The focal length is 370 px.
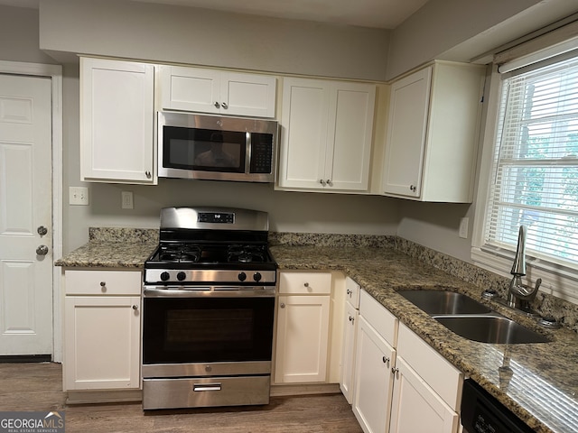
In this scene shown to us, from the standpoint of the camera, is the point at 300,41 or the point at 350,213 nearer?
the point at 300,41

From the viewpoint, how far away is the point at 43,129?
2512 mm

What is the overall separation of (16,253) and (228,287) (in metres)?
1.62

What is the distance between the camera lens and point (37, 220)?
2578 mm

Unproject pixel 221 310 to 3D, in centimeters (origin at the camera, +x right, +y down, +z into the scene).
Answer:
(-39, 55, 215)

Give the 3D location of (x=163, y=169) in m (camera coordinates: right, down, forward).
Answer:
(-0.77, -0.29, 2.27)

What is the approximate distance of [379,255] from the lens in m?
2.66

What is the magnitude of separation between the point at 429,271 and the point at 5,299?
2877mm

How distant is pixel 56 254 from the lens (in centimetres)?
261

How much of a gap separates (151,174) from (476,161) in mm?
1931

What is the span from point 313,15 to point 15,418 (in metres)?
2.92

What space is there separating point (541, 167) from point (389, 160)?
92 centimetres

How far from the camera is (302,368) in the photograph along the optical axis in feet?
7.75

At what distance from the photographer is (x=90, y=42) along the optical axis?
7.18ft

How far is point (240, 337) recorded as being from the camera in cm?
221

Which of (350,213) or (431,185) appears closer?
(431,185)

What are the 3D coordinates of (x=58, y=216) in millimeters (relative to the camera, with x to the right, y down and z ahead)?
(-1609, 3, 2584)

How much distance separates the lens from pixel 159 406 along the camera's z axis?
2.17 m

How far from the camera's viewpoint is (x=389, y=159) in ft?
8.07

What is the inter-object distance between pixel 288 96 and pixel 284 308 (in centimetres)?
136
